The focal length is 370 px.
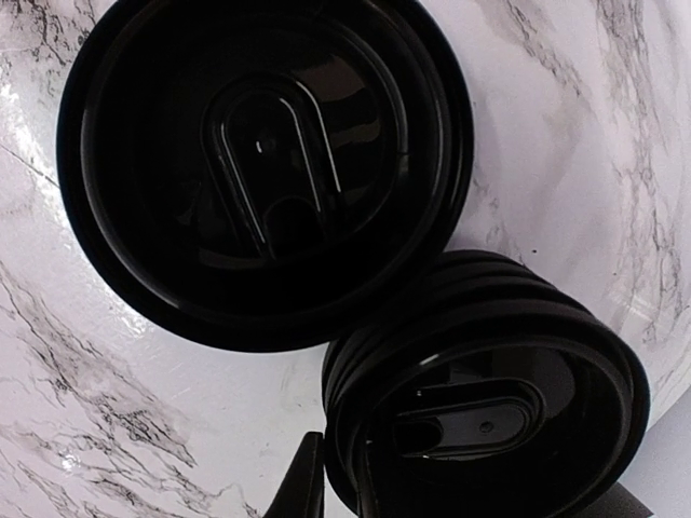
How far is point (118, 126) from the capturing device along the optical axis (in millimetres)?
65

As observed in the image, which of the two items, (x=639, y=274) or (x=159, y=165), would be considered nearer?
(x=159, y=165)

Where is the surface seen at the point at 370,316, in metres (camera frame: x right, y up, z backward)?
(0.008, -0.014, -0.084)

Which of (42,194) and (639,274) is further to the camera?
(639,274)

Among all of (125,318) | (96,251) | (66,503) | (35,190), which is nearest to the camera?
(96,251)

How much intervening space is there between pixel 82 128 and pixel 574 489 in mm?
163

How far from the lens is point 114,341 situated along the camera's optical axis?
11.1cm

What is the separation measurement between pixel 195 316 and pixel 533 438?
0.112 metres

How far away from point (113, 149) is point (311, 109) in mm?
46

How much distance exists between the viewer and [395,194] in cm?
8.6

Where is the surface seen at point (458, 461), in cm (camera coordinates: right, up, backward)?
(4.0, -6.7, -10.5)

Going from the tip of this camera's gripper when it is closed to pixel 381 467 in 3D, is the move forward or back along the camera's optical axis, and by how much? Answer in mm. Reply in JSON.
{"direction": "back", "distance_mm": 22}

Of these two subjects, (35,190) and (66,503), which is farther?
(66,503)

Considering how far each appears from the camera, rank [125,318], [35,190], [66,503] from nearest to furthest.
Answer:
[35,190]
[125,318]
[66,503]

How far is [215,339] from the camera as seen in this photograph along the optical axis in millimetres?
78

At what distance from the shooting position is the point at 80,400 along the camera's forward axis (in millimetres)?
116

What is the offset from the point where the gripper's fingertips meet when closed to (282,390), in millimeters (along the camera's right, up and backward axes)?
(-22, 2, -39)

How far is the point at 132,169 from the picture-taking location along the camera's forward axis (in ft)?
0.235

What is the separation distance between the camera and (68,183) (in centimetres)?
6.3

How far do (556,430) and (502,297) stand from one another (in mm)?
58

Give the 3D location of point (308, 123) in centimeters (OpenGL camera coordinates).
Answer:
(-0.7, 3.1, -8.3)

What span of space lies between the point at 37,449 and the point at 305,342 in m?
0.158

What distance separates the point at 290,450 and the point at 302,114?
13.4 centimetres

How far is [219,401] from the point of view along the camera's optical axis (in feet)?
0.423

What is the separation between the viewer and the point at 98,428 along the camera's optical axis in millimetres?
122

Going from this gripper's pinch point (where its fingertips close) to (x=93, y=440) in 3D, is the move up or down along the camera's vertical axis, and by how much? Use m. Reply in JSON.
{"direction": "down", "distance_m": 0.028}

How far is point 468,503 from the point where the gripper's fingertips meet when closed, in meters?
0.049
